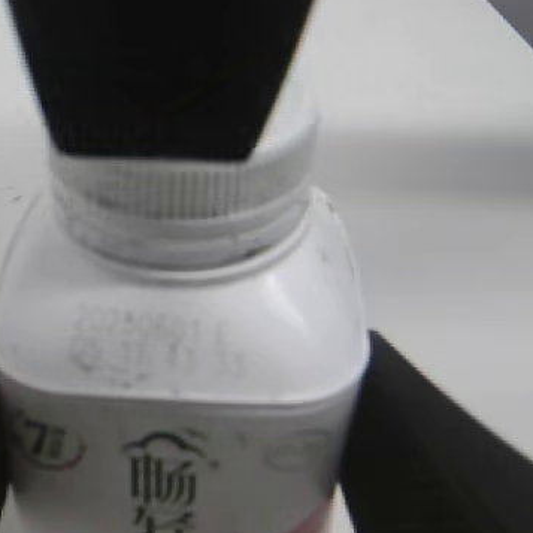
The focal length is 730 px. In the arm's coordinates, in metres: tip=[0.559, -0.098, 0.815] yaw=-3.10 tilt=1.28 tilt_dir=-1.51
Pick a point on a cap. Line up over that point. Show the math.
Cap: pixel (181, 203)
Spot straight below the gripper: (176, 388)
Offset right in the image: about 0.001 m
Offset up in the image: about -0.002 m
Image right, in the arm's axes = (cos(yaw), sin(yaw)) = (cos(-3.10), sin(-3.10)) = (-0.999, -0.042)
Image up, in the arm's axes = (-sin(yaw), cos(yaw)) = (0.042, -0.999)
Move = offset right * image right + offset up * image up = 0.001 * (-0.999, -0.042) + (-0.002) * (0.042, -0.999) = (-0.001, 0.002) m
New position = tip + move = (0.559, -0.098) + (-0.001, 0.002) = (0.558, -0.096) m
Distance to move = sqrt((-0.001)^2 + 0.002^2) = 0.002 m
Already lined up (within 0.02 m)? 0.002 < 0.02, so yes
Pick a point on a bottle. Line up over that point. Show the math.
Bottle: pixel (175, 390)
Spot straight below the gripper: (176, 388)
Offset right in the image: about -0.001 m
Offset up in the image: about -0.015 m
Image right, in the arm's axes = (cos(yaw), sin(yaw)) = (cos(-3.10), sin(-3.10)) = (-0.999, -0.042)
Image up, in the arm's axes = (-sin(yaw), cos(yaw)) = (0.042, -0.999)
Move = offset right * image right + offset up * image up = -0.001 * (-0.999, -0.042) + (-0.015) * (0.042, -0.999) = (0.000, 0.015) m
New position = tip + move = (0.559, -0.098) + (0.000, 0.015) = (0.559, -0.083) m
Distance to move = sqrt(0.000^2 + 0.015^2) = 0.015 m
Already lined up (within 0.02 m)? 0.015 < 0.02, so yes
